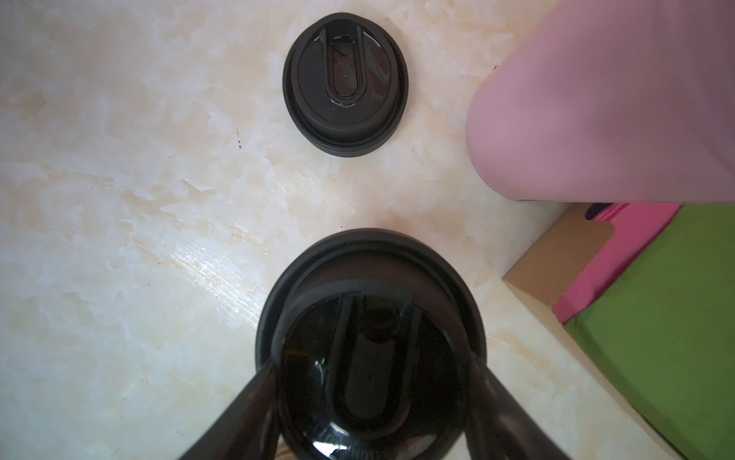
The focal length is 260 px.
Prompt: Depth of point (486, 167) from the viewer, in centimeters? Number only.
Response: 18.9

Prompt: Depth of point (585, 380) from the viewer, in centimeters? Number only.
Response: 21.8

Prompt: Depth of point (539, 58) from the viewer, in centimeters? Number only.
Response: 12.2

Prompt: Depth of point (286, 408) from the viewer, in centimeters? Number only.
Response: 8.4

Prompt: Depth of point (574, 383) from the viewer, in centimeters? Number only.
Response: 21.8

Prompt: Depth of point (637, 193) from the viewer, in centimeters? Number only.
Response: 11.1

